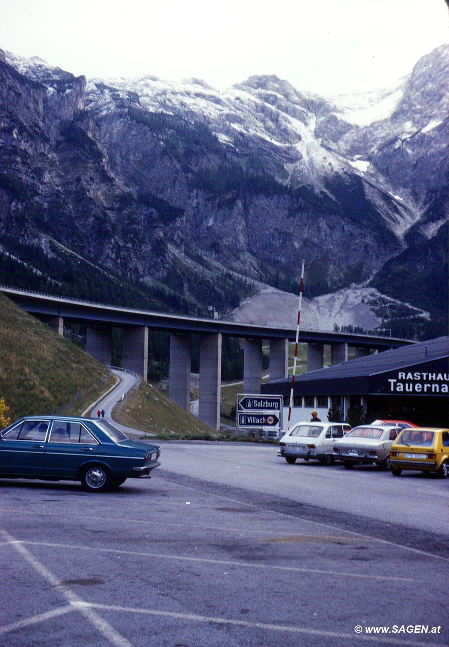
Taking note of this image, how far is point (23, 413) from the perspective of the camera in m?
52.6

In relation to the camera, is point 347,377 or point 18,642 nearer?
point 18,642

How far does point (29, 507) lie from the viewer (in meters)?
11.4

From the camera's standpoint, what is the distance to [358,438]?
2300 cm

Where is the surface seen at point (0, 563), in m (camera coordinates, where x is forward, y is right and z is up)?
(7.27, -2.67, -2.86)

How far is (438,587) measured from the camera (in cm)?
683

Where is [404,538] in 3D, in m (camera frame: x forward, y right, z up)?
(9.78, 2.90, -3.46)

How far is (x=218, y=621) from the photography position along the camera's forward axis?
18.1ft

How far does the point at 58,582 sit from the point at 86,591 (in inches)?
17.6

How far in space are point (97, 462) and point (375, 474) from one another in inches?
432

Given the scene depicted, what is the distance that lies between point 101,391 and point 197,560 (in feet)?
196

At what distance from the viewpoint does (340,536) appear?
31.8ft

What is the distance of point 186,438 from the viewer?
4138 centimetres

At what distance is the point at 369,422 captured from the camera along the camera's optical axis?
151ft

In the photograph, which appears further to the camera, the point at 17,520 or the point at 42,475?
the point at 42,475

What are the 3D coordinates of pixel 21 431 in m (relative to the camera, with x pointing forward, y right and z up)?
(14.11, -4.70, -2.50)

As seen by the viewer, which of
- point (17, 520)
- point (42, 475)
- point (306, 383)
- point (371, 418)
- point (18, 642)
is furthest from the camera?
point (306, 383)

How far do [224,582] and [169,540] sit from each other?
2384 mm

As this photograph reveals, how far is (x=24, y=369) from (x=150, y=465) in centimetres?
5078

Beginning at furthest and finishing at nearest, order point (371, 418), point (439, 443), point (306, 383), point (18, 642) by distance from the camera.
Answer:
point (306, 383)
point (371, 418)
point (439, 443)
point (18, 642)

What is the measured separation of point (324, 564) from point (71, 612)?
11.5ft

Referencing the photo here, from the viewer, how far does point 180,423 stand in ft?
218

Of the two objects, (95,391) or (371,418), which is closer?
(371,418)
